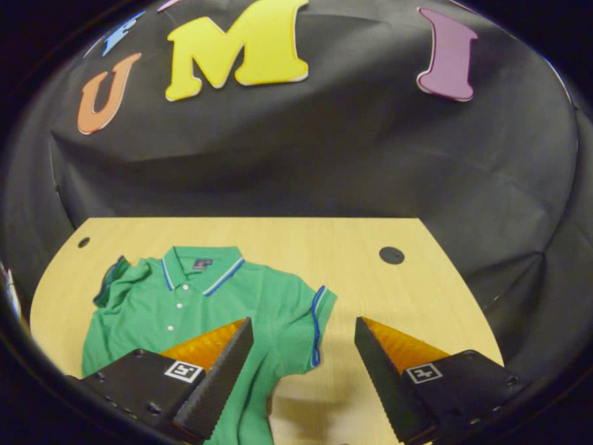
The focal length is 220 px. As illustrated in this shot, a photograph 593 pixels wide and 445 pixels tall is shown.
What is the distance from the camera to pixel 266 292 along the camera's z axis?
0.317 m

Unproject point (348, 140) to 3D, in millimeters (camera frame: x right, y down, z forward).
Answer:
(108, -197, 404)

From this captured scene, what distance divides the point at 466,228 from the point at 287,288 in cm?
47.4

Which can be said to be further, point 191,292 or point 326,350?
point 191,292

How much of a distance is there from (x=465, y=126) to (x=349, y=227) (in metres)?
0.406

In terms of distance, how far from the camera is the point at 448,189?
0.427 m

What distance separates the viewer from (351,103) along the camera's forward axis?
346 mm

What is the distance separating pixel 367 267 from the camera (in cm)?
36.5

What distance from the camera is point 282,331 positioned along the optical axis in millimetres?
261

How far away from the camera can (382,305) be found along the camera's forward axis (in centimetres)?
29.3

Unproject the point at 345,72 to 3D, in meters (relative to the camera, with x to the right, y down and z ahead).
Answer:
(0.089, -0.326, 0.297)

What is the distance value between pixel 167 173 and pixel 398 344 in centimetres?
59.8

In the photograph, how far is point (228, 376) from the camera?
82 millimetres

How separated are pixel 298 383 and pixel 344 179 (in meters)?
0.452

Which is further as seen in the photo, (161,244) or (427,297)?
(161,244)

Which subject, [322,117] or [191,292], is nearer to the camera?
[191,292]

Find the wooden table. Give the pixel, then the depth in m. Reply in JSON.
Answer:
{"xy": [278, 240], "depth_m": 0.432}

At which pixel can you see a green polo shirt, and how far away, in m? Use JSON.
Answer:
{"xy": [192, 303], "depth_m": 0.279}

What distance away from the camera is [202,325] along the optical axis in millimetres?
251
